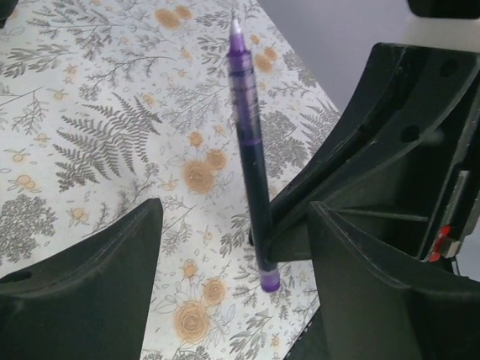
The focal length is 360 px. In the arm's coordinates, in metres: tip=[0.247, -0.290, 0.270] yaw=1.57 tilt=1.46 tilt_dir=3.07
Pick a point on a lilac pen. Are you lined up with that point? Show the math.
Lilac pen: pixel (241, 74)
Going straight down, the gripper lands at: (236, 207)
Error right in the image: about -0.025 m
Error up in the image: about 0.028 m
Image right, in the arm's axes = (cos(yaw), sin(yaw)) = (cos(1.57), sin(1.57)) = (0.001, 1.000)
Image up, in the arm's axes = (-sin(yaw), cos(yaw)) = (-1.000, 0.001)
Move = error right * image right + error up * image up = -0.025 * (0.001, 1.000) + 0.028 * (-1.000, 0.001) = (-0.028, -0.025) m
Target = tip + move = (0.247, -0.290) + (-0.028, -0.025) = (0.219, -0.315) m
Distance to move = sqrt((-0.028)^2 + (-0.025)^2) = 0.038 m
Lined up (within 0.02 m)? 0.038 >= 0.02, so no
